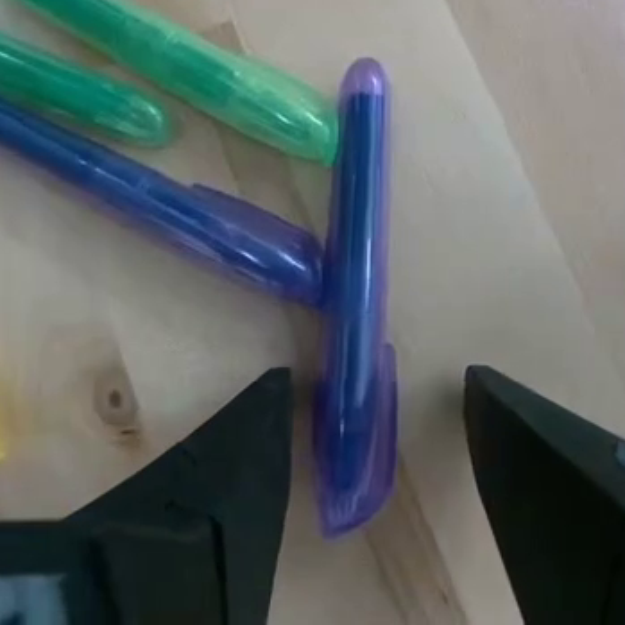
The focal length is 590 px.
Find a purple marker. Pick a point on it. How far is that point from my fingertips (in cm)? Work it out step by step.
Where the fingertips would meet: pixel (389, 396), depth ~ 10.9 cm
Purple marker: pixel (355, 421), depth ~ 10.1 cm
Ahead = object depth - fingertip depth = 10.1 - 10.9 = -0.8 cm
Right of the fingertips ~ -0.7 cm
Down from the fingertips ~ 0.3 cm
Distance = sqrt(ahead**2 + right**2 + down**2) = sqrt((-0.8)**2 + (-0.7)**2 + 0.3**2) = 1.1 cm
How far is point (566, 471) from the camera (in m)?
0.072
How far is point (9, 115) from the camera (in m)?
0.115
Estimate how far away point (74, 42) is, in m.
0.122
